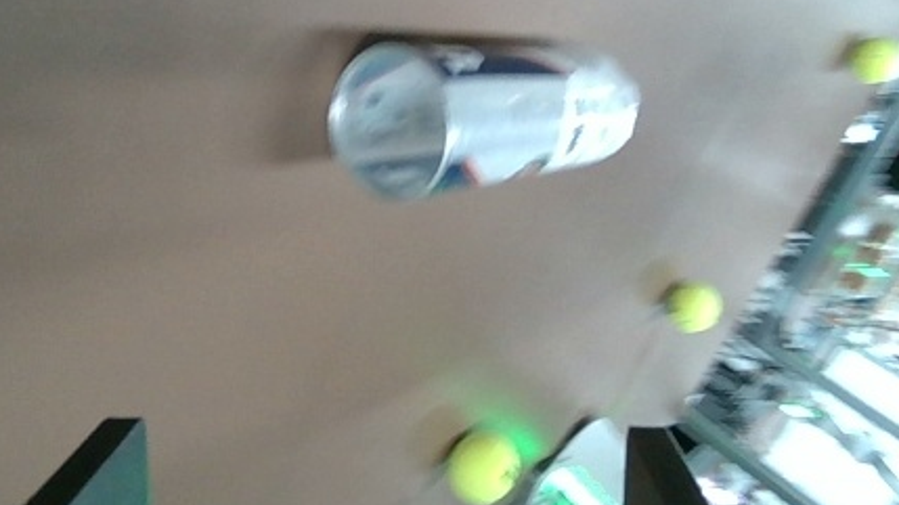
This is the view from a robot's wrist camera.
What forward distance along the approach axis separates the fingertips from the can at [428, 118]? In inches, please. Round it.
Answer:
Roughly 9 in
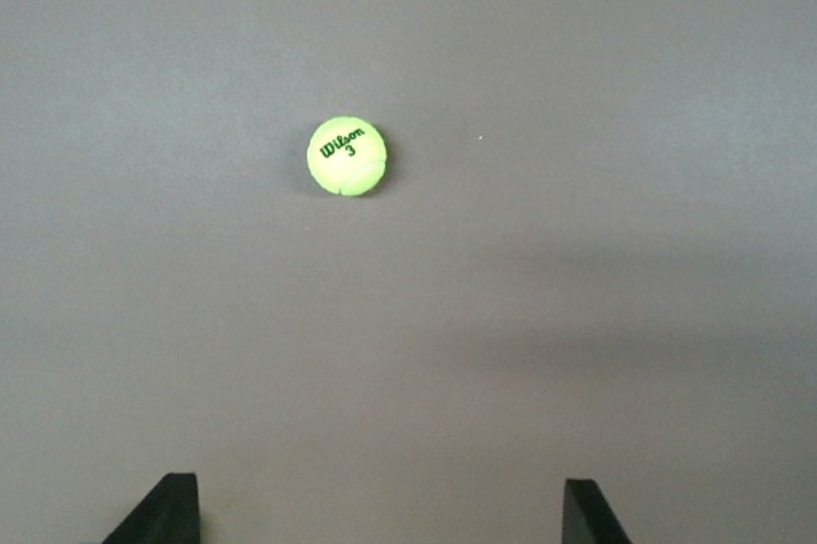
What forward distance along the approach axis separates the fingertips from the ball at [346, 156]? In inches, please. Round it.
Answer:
Roughly 15 in
